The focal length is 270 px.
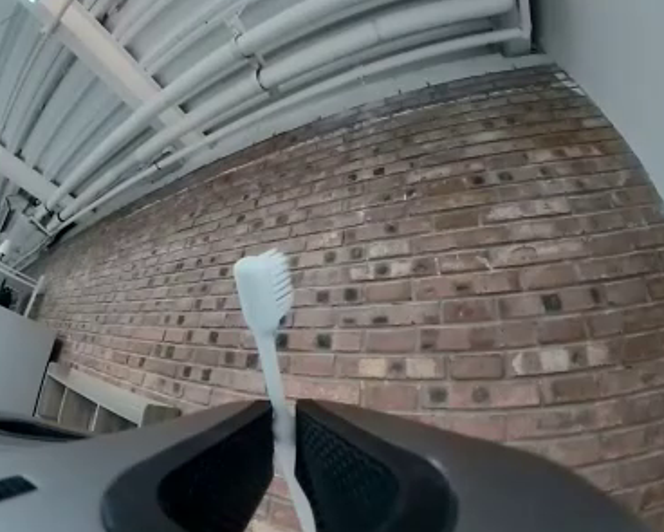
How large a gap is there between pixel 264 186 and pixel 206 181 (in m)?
0.437

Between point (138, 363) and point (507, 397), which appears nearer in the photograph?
point (507, 397)

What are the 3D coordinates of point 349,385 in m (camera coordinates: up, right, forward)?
(-0.258, 0.042, 0.568)

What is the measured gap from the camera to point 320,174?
3.055 feet

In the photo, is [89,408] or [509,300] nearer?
[509,300]

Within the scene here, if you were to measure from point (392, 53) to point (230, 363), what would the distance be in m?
1.186

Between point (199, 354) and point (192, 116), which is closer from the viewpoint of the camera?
point (199, 354)

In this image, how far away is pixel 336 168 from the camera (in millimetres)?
915

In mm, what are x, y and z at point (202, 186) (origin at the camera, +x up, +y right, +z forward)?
(402, -629, 1225)

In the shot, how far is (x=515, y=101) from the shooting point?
0.777 meters

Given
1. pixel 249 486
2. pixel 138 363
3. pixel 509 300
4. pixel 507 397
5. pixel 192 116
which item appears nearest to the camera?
pixel 249 486

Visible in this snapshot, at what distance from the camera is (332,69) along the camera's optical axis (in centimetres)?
92.0

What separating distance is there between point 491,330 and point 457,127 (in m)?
0.645

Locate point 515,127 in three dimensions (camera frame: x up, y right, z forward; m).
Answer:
(0.420, 0.572, 0.732)

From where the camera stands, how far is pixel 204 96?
1224 millimetres

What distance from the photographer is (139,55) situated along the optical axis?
40.95 inches

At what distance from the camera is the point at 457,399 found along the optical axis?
484 mm

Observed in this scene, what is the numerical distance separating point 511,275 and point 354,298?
1.173 feet

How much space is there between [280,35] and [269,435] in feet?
3.606

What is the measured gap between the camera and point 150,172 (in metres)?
1.297

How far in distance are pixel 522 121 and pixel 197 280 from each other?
3.956ft

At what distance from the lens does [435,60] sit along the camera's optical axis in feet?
3.176

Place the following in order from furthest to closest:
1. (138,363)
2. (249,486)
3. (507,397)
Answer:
(138,363), (507,397), (249,486)
